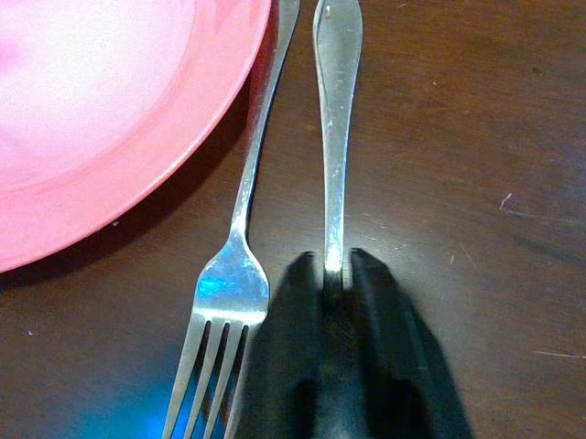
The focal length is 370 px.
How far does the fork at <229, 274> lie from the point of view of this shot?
~10.8 centimetres
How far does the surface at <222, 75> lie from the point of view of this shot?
~10.5 centimetres
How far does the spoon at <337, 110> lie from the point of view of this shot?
~11.7 centimetres
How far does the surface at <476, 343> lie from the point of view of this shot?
~9.9 centimetres
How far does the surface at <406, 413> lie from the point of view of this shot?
~6.5 centimetres
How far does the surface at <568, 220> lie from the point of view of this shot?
~10.3 centimetres
